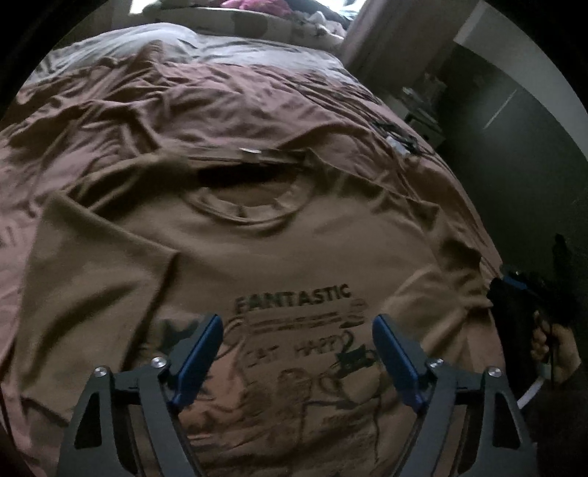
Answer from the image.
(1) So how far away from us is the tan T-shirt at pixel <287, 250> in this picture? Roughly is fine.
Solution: 226 millimetres
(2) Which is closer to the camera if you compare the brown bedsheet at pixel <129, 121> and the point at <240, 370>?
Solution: the point at <240, 370>
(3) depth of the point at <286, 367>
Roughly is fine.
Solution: 164 millimetres
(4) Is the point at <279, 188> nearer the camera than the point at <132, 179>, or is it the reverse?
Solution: the point at <132, 179>
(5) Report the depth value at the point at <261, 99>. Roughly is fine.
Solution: 318 millimetres
